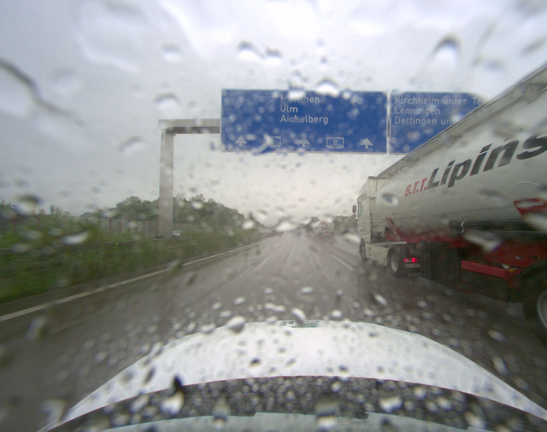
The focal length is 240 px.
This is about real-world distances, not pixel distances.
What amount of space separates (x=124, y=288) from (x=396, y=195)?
10.0 meters

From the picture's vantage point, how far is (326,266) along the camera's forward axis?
114 feet

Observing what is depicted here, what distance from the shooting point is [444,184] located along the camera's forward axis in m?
4.71

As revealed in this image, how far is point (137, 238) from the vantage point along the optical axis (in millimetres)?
12173

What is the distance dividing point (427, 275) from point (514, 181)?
2.93 m

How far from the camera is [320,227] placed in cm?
3547

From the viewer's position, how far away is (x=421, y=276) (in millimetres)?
5886

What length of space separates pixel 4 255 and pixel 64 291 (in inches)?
56.4

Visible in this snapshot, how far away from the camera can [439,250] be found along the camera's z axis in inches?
229

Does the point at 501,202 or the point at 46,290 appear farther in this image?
the point at 46,290

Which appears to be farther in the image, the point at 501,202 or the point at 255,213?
the point at 255,213

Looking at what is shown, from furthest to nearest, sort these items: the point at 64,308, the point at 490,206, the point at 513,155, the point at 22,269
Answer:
the point at 64,308
the point at 22,269
the point at 490,206
the point at 513,155

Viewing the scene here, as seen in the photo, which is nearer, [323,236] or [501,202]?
[501,202]

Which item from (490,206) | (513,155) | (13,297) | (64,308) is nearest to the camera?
(513,155)

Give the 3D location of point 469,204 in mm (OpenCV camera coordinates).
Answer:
(3592, -211, 4127)

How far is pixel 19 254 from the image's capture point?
6689mm

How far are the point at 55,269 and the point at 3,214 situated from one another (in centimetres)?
2871

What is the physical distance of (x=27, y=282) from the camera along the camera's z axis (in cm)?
626

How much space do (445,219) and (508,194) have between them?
186 cm

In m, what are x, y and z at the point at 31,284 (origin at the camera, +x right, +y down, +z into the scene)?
(-5.76, 1.65, 6.37)

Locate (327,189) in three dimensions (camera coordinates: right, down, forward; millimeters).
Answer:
(3378, -1595, 14899)

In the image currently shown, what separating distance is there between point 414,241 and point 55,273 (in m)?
10.2

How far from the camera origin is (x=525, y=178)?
2.97 metres
